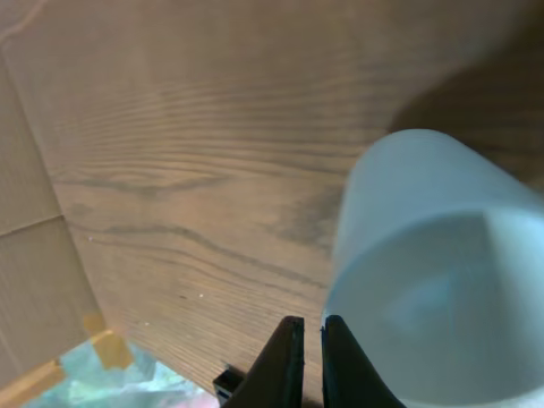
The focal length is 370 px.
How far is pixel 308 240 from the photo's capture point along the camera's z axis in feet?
0.788

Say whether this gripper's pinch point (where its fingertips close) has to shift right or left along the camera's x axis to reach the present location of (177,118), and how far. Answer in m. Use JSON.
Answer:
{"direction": "left", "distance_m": 0.082}

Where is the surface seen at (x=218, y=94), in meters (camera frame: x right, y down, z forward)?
(-0.036, -0.074, 0.254)

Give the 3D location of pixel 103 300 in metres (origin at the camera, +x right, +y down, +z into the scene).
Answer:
(-0.268, 0.155, 0.612)

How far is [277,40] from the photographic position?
0.205 meters

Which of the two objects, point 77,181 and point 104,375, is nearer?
point 77,181

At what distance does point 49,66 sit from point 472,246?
18.89 inches

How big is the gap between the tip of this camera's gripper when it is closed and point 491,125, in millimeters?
116

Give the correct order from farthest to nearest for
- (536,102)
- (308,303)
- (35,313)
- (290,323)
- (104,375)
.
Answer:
(104,375) → (35,313) → (308,303) → (536,102) → (290,323)

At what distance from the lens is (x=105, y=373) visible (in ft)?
2.187

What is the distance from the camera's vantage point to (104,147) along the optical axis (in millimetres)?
410

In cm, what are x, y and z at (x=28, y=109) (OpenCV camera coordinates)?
(-34.0, -13.3, 54.6)

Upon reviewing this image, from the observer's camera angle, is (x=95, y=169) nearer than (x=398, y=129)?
No

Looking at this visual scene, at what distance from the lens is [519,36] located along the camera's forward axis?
12.7 centimetres

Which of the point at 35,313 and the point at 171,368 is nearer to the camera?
the point at 171,368

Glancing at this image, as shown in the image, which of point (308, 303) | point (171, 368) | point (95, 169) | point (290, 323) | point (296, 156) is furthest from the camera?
point (171, 368)

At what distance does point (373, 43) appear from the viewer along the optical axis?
16.7 centimetres

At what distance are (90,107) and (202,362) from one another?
0.305 metres

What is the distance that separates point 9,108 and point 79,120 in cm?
20.2

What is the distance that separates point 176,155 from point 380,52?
0.658 ft

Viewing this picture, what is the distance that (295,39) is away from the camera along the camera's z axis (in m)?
0.196

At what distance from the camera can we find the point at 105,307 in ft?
2.032

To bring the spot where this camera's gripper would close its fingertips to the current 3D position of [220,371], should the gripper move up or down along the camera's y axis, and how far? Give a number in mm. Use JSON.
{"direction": "down", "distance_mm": 147}

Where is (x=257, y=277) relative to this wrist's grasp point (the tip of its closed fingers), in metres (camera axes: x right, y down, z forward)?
(-0.018, 0.024, 0.199)

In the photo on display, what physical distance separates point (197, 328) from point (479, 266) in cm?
32.4

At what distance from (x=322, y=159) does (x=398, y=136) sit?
0.052 m

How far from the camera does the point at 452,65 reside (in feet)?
0.480
